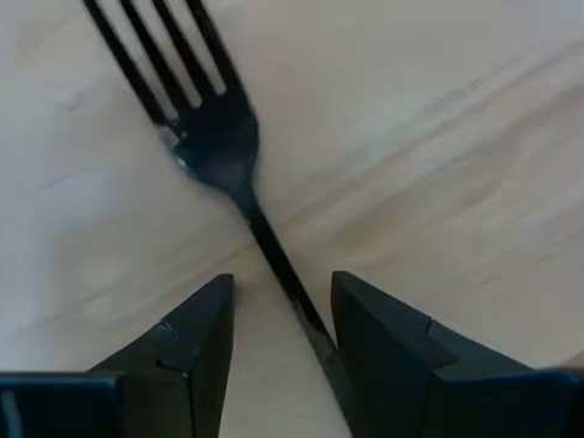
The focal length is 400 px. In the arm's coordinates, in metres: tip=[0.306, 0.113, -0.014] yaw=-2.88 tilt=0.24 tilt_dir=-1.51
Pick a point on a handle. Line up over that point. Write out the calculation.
Handle: at (319, 340)
Going straight down, the gripper lands at: (287, 291)
Gap right in the picture ≈ 0.009 m
Gap up in the picture ≈ -0.015 m
Picture right, in the arm's axes = (cos(yaw), sin(yaw)) = (cos(-2.88), sin(-2.88)) = (-0.966, -0.259)
Picture up, in the arm's axes = (-sin(yaw), cos(yaw)) = (0.259, -0.966)
Move = gap right · picture right + gap up · picture up = 0.009 · (-0.966, -0.259) + (-0.015) · (0.259, -0.966) = (-0.013, 0.012) m
New position = tip + move = (0.306, 0.113) + (-0.013, 0.012) = (0.293, 0.125) m
Distance to move = √((-0.013)² + 0.012²) = 0.018 m
Lined up to begin with (within 0.02 m)? 0.018 < 0.02, so yes
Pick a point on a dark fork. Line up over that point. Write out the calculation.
Dark fork: at (212, 133)
Going straight down, the gripper lands at: (287, 291)
Gap right in the picture ≈ -0.020 m
Gap up in the picture ≈ 0.043 m
Picture right, in the arm's axes = (cos(yaw), sin(yaw)) = (cos(-2.88), sin(-2.88)) = (-0.966, -0.259)
Picture up, in the arm's axes = (-sin(yaw), cos(yaw)) = (0.259, -0.966)
Move = gap right · picture right + gap up · picture up = -0.020 · (-0.966, -0.259) + 0.043 · (0.259, -0.966) = (0.030, -0.036) m
New position = tip + move = (0.306, 0.113) + (0.030, -0.036) = (0.336, 0.077) m
Distance to move = √(0.030² + (-0.036)²) = 0.047 m
Lined up to begin with (within 0.02 m)? 0.047 ≥ 0.02, so no
